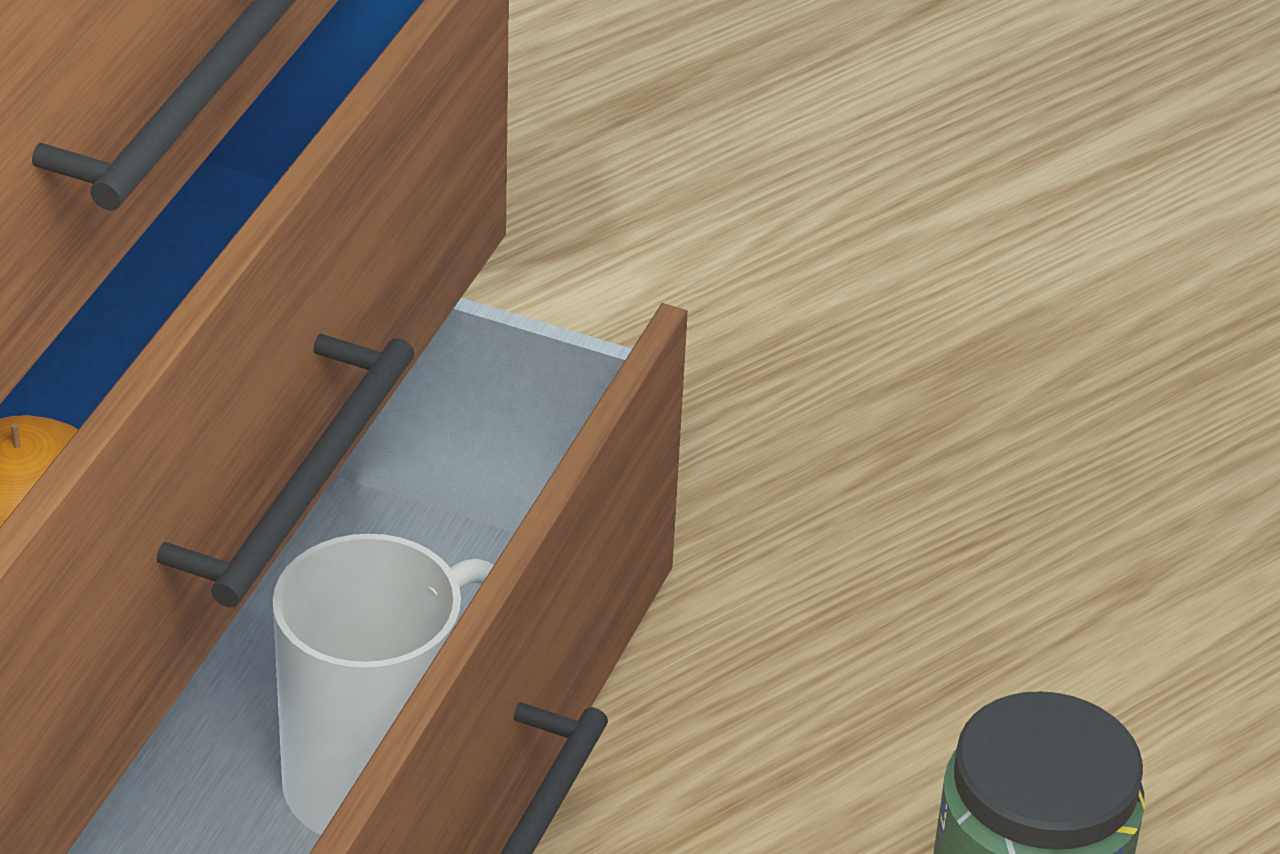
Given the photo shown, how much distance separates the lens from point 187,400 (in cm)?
119.0

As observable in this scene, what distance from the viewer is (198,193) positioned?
58.20 inches

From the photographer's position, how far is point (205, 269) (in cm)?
144.1

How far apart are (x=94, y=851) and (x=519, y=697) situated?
19.4 cm

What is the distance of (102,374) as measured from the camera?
1390 millimetres

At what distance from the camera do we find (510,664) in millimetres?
1354

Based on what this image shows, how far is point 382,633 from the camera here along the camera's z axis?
144.5 centimetres

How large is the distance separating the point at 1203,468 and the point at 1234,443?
0.082 feet

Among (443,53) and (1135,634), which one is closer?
(443,53)

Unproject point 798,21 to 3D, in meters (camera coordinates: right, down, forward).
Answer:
(0.087, -0.223, 1.889)

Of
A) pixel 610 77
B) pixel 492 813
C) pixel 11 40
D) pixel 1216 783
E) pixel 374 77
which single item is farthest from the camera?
pixel 610 77

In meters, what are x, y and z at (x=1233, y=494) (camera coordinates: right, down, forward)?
(0.280, 0.032, 1.619)

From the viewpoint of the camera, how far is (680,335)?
1453 millimetres

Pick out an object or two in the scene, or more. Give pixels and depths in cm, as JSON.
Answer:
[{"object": "jar", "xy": [1042, 780], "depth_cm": 130.4}]

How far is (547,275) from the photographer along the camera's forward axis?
1.720 m

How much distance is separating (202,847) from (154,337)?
1.059 ft

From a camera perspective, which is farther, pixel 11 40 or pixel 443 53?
pixel 443 53

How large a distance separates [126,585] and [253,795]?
0.914 ft
